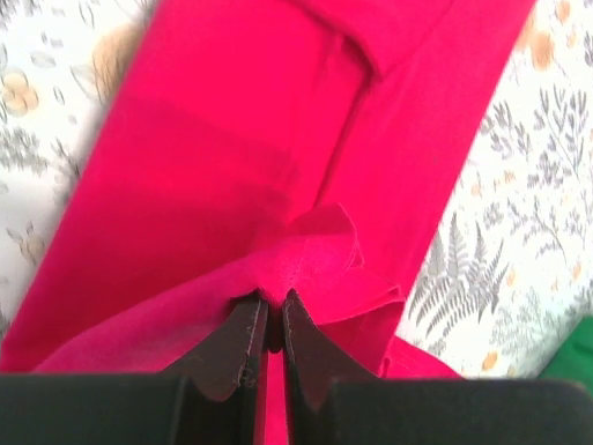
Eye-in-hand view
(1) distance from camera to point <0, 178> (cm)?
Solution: around 18.8 centimetres
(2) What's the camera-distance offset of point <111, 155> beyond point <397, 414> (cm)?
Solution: around 16.5 centimetres
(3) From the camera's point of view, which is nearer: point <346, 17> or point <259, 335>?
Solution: point <259, 335>
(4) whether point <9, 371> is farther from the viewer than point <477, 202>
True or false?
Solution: false
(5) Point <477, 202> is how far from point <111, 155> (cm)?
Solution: around 28.2 centimetres
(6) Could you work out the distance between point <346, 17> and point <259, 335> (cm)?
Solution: around 19.9 centimetres
